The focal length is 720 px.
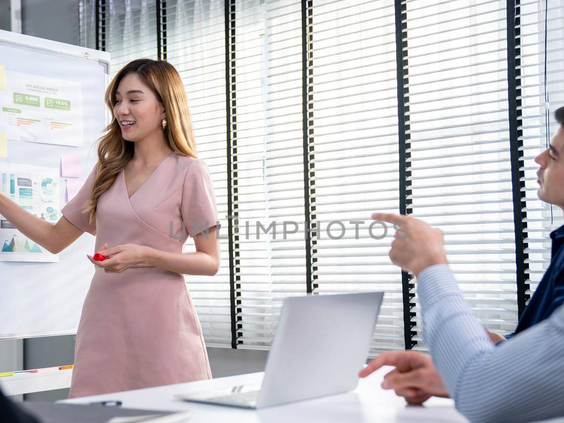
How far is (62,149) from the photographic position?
9.64ft

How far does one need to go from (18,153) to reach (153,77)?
31.2 inches

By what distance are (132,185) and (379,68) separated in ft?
4.00

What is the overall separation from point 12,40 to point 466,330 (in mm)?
2359

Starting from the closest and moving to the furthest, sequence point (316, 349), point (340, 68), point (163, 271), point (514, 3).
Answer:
point (316, 349)
point (163, 271)
point (514, 3)
point (340, 68)

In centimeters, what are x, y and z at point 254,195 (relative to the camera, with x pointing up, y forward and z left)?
(7, 334, 13)

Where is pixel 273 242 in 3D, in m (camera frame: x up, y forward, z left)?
(-0.14, 3.21, 0.04)

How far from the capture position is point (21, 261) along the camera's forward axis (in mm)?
2757

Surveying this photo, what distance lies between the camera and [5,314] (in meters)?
2.69

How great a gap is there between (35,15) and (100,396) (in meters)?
3.48

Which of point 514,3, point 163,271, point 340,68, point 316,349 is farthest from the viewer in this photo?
point 340,68

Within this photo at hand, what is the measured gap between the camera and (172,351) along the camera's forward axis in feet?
6.92

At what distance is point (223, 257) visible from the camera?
3.40m

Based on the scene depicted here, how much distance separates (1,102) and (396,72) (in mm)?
1525

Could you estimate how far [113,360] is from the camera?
6.94 ft

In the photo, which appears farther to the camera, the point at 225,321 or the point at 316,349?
the point at 225,321

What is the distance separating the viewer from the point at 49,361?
13.2 ft

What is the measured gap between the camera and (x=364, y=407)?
1.22 meters

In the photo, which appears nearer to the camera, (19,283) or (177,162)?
(177,162)

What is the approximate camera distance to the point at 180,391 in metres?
1.44

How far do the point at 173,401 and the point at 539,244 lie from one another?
1655 millimetres

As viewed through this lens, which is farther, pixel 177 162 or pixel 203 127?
pixel 203 127

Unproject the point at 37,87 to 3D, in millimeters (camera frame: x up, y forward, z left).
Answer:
(490, 2856, 962)
